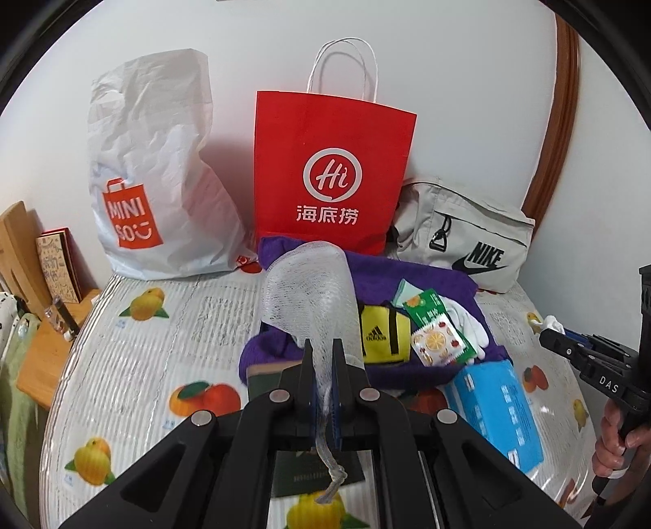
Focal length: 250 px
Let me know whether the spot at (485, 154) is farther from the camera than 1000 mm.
Nope
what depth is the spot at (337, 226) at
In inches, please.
The depth is 15.5 in.
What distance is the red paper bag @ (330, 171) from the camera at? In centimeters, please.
Approximately 33.1 cm.
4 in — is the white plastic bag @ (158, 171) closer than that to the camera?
Nope
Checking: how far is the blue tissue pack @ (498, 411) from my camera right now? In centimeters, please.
That's 19.3 cm.
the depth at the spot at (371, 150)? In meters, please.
The spot at (371, 150) sits about 0.315 m away.
